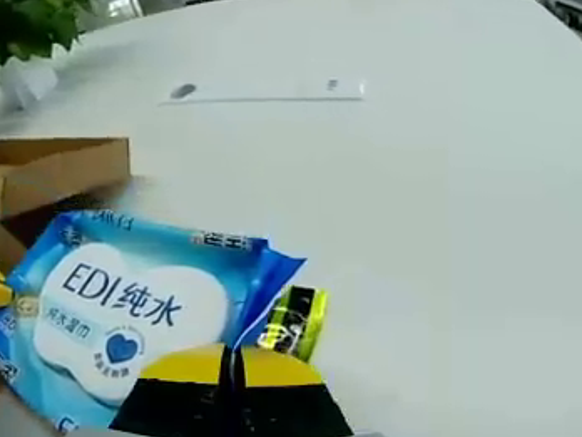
Prompt: how far the spot at pixel column 250, row 380 from the spot at pixel column 296, row 123
1) 153 millimeters
2) 313 millimeters
Response: 2)

Prompt: Distance from the spot at pixel column 397, row 77 to the spot at pixel column 505, row 168?
1) 191 millimeters
2) 49 millimeters
3) 378 millimeters
4) 97 millimeters
Response: 1)

Prompt: For this image, is the spot at pixel column 296, row 123 less than 900 millimeters away from the camera?
1) Yes
2) No
Response: 1)

Prompt: Camera distance of the spot at pixel column 129, row 292?
1) 99 millimeters
2) 148 millimeters
Response: 2)

Prompt: Compute the depth of the spot at pixel column 96, row 233 in camera coordinates.
1) 179 millimeters
2) 92 millimeters
Response: 1)

